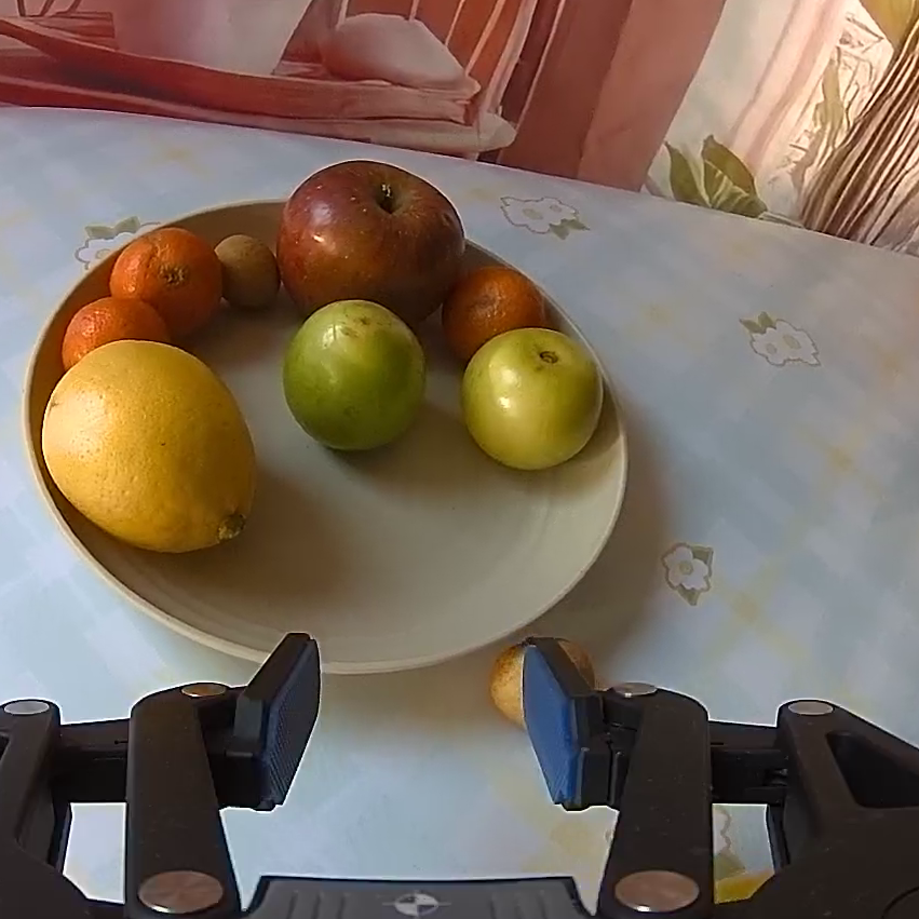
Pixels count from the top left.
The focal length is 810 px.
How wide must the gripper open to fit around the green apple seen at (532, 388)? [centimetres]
4.5 centimetres
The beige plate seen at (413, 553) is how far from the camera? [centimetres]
24.8 centimetres
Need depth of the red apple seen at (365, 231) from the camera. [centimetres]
26.0 centimetres
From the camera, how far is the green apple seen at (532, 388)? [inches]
9.9 inches
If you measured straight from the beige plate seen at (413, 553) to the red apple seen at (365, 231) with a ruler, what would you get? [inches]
4.2 inches
